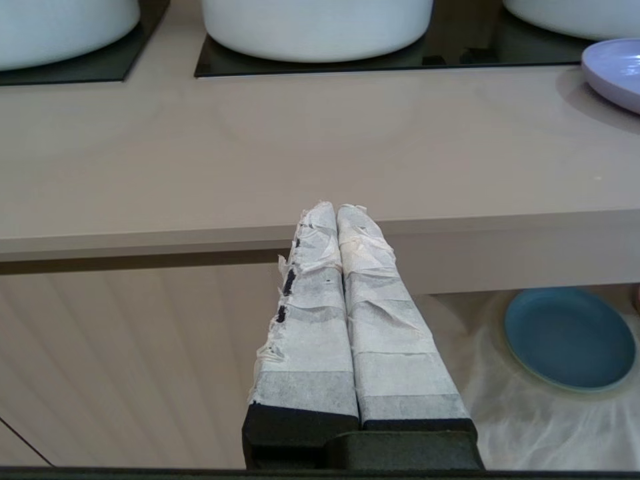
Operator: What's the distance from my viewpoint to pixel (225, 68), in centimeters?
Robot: 52.7 cm, roughly.
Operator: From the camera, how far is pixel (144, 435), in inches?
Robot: I'd estimate 20.8 in.
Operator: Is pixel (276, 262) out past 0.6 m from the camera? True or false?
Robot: false
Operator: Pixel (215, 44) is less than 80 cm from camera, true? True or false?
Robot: true
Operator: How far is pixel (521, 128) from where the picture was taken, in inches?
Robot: I'd say 17.2 in.
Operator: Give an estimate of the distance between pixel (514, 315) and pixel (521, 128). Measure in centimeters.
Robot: Around 43.3 cm.
